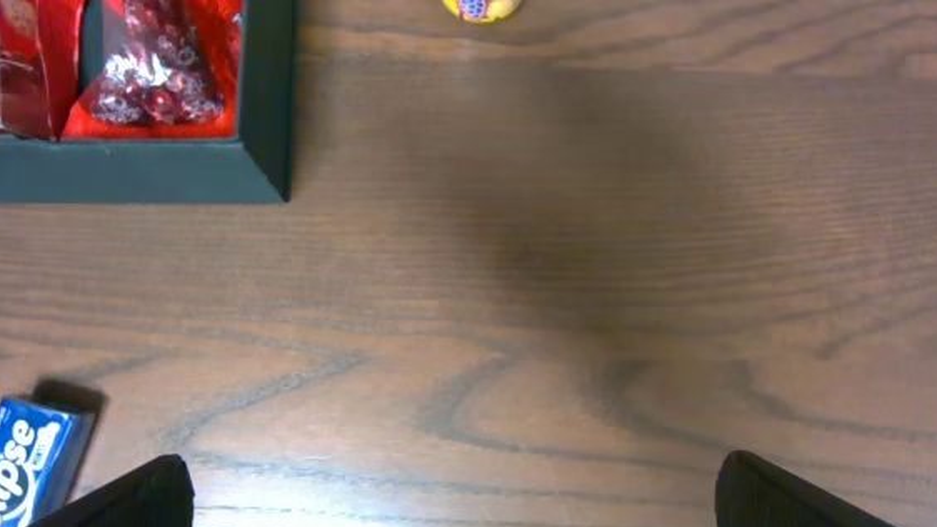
Pointing the fingers straight at the red pouch near column 160, row 94 calls for a shift of 14.8 cm left and 5.2 cm up.
The lateral move that lines the hand up with the blue mint packet near column 15, row 491 is 20.7 cm left.
